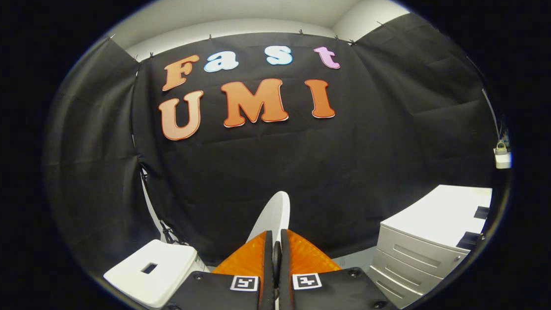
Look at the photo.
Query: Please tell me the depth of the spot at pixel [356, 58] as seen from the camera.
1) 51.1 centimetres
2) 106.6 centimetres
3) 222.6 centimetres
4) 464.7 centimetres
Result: 2
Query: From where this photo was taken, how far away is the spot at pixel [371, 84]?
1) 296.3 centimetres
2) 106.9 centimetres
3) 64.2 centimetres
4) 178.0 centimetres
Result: 2
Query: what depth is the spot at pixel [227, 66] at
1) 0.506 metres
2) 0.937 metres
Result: 2
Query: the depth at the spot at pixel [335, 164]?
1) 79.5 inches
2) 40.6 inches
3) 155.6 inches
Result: 2
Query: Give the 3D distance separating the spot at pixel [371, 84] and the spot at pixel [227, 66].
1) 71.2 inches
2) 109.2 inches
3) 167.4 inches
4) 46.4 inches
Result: 4
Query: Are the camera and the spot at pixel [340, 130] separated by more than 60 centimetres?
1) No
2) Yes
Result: 2
